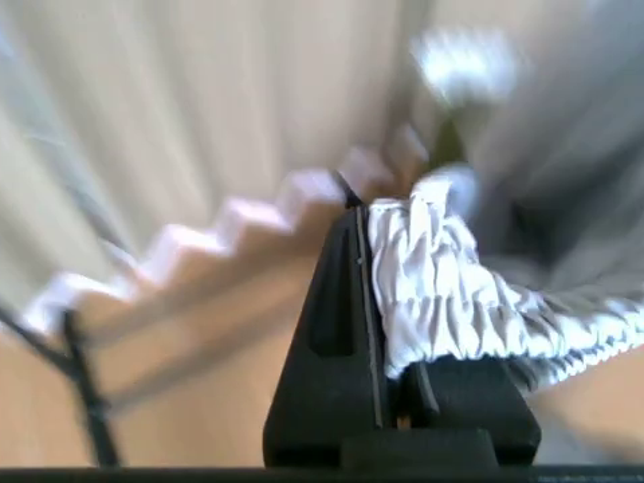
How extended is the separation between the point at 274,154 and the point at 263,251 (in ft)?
0.810

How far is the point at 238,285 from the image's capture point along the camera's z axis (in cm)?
107.7

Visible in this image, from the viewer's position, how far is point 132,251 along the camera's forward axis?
1.065 m

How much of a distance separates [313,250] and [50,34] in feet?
2.258

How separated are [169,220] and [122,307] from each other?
234mm

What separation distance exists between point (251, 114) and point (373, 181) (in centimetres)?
43.2

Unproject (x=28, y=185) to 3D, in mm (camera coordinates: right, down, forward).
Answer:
(-540, -103, 824)

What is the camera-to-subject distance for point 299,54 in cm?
94.2

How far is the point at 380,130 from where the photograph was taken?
1229mm

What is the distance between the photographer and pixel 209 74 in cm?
87.0

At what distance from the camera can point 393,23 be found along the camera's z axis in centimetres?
97.7

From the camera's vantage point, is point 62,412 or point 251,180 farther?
point 251,180

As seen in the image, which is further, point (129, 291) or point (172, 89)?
point (129, 291)

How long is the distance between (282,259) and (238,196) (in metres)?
0.209

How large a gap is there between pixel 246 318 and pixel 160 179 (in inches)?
14.57

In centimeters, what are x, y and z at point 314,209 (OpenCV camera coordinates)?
(-1.9, -8.8, 121.2)

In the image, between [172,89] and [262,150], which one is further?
[262,150]

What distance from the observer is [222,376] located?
94.6 centimetres

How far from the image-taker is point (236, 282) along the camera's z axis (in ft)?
3.548

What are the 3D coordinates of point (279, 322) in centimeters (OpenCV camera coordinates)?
(-9.7, 18.8, 101.9)

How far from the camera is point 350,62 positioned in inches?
39.57
